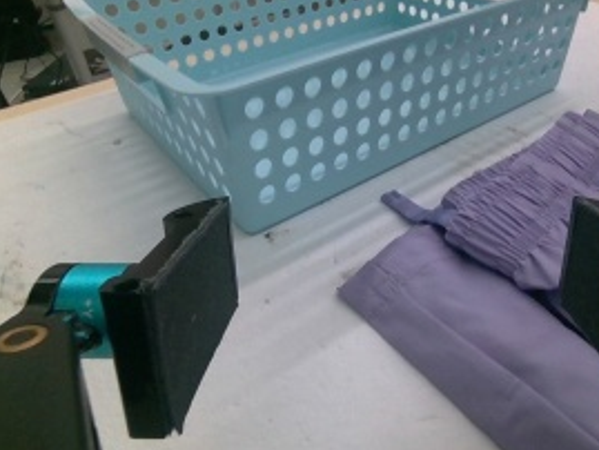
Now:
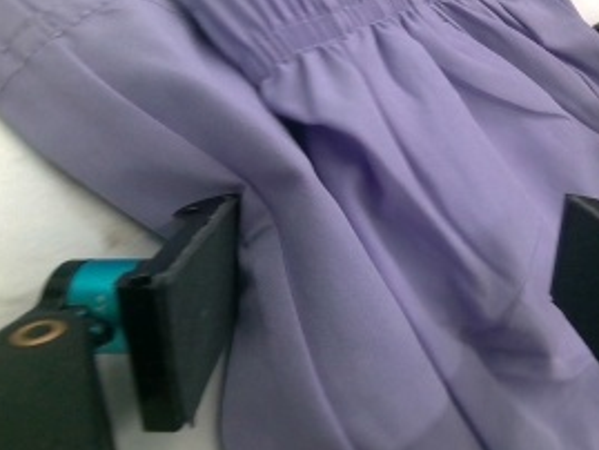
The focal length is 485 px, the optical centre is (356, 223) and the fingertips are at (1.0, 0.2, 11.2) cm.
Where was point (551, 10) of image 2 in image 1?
out of view
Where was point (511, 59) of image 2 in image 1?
out of view
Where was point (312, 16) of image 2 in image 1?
[526, 228]
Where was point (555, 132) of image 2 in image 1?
out of view
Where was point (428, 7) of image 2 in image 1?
[590, 190]
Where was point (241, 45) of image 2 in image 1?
[494, 257]
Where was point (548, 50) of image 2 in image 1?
out of view
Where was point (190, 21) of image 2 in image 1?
[459, 252]
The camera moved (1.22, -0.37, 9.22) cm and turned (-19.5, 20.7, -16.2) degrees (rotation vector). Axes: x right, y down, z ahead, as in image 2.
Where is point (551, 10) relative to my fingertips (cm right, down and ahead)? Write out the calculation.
Same point in image 1: out of view, so can't triangulate
Depth by eye: about 19.5 cm
Right of the camera = (x - centre x) * depth / focal length = (551 - 356) * 19.5 / 485 = 7.8 cm
Down from the camera = (y - centre y) * depth / focal length = (10 - 223) * 19.5 / 485 = -8.6 cm
Offset = (right, down, depth) - fingertips = (7.8, -8.6, 19.5) - (1.0, 0.2, 11.2) = (6.8, -8.8, 8.3) cm
Between the fingers? no
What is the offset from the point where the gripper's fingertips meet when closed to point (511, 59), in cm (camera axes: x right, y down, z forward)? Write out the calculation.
Same point in image 1: out of view, so can't triangulate
Depth by eye: about 17.5 cm
Right of the camera = (x - centre x) * depth / focal length = (511 - 356) * 17.5 / 485 = 5.6 cm
Down from the camera = (y - centre y) * depth / focal length = (59 - 223) * 17.5 / 485 = -5.9 cm
Offset = (right, down, depth) - fingertips = (5.6, -5.9, 17.5) - (1.0, 0.2, 11.2) = (4.6, -6.1, 6.3) cm
Between the fingers? no
